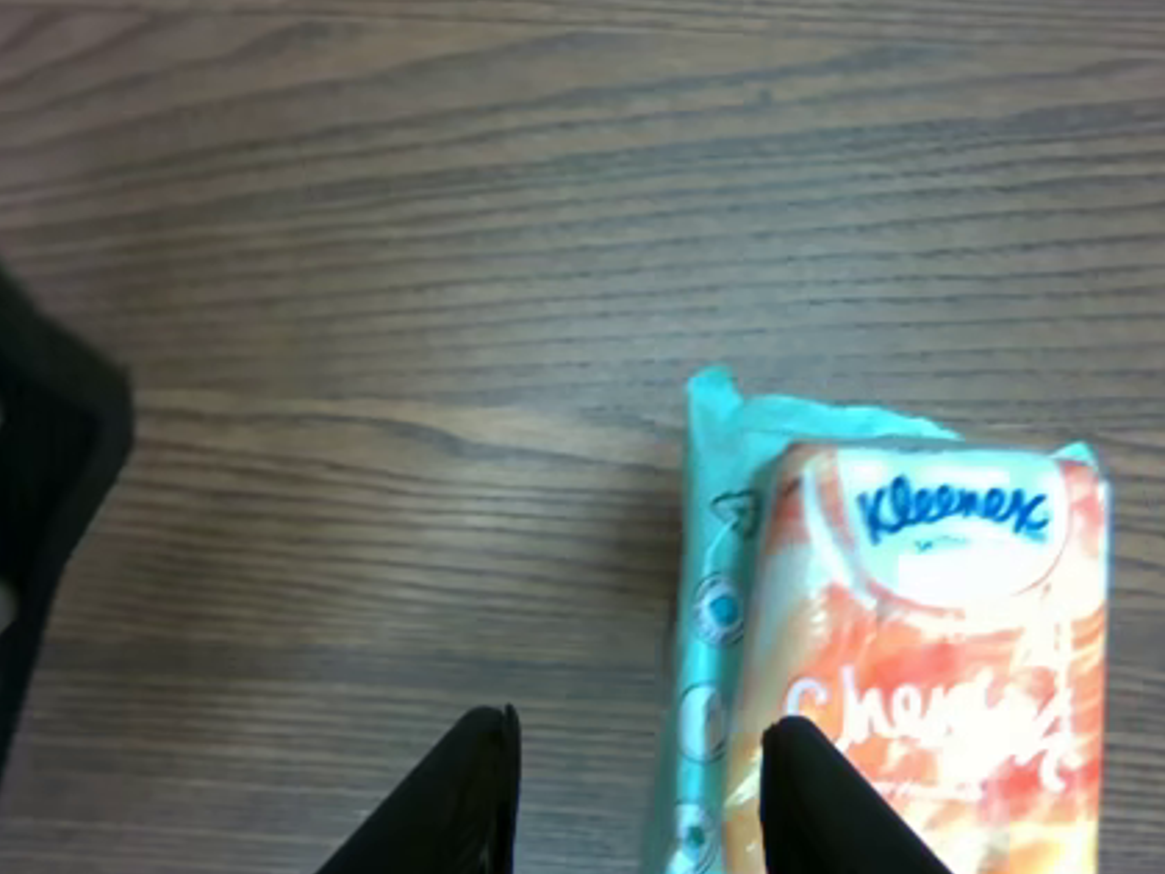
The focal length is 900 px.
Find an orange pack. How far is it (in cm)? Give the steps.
Location: (936, 547)
Opposite edges: (740, 681), (1103, 693)
Span in the image = √((1103 − 740)² + (693 − 681)²) = 363 px
Real span ≈ 5.4 cm
Distance = focal length × real span ÷ span in the image = 900 × 5.4 ÷ 363 = 13.4 cm
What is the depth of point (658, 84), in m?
0.280
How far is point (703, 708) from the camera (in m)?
0.150
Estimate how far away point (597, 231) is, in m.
0.274
